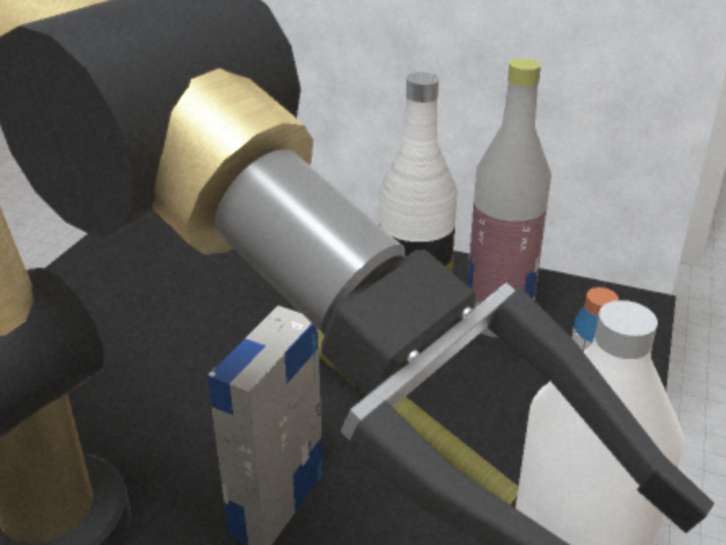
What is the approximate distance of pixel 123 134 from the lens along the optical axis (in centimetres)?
32.1

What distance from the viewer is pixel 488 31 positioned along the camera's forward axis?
1117 mm

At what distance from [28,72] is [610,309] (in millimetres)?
307

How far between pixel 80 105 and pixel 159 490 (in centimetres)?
49.4

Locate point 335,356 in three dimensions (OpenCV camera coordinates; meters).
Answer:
(-0.011, 0.032, 0.324)

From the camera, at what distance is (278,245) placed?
0.33 m

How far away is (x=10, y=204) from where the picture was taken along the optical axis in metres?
2.38

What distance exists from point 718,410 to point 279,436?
4.329 feet

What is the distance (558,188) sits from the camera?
1.21m

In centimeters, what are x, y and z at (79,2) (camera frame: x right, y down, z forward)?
(-12.6, -12.0, 36.7)

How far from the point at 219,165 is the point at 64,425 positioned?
1.225 ft

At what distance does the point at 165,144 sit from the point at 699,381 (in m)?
1.66

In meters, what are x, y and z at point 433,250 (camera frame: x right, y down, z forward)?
(0.068, -0.021, 0.804)

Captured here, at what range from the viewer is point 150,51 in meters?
0.33

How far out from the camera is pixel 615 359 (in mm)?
438

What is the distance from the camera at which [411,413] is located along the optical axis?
0.78 m

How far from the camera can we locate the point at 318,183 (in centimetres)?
34.0
